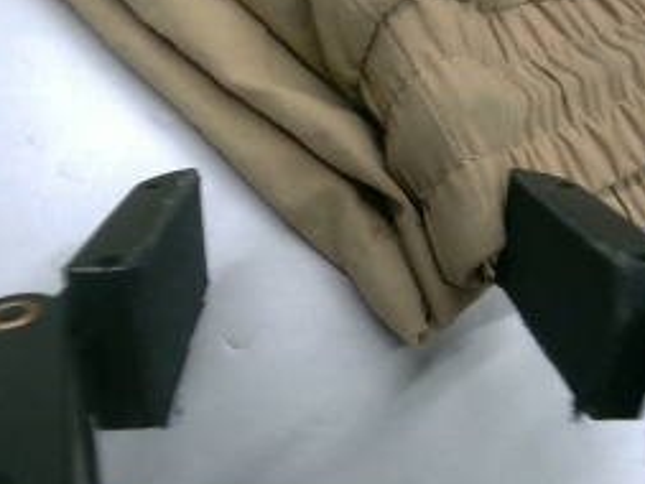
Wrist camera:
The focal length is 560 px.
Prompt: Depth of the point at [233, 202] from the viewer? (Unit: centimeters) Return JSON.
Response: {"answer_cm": 12}

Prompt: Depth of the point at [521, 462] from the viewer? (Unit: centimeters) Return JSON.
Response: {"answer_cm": 10}

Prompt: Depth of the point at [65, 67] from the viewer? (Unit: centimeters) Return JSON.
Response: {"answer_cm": 13}

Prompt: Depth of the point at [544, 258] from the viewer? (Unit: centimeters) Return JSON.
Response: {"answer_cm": 8}

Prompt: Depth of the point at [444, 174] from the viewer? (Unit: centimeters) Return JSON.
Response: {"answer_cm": 10}

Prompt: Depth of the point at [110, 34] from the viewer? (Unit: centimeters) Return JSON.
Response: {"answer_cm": 12}

